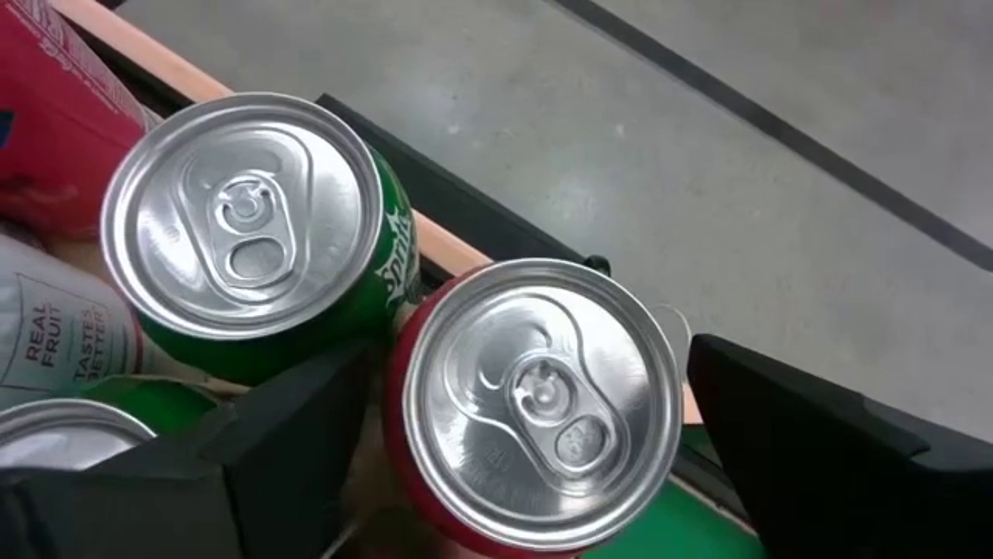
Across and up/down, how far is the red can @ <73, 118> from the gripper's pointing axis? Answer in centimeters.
Left: 16.0cm and up: 4.6cm
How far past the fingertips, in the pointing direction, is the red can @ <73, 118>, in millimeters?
90mm
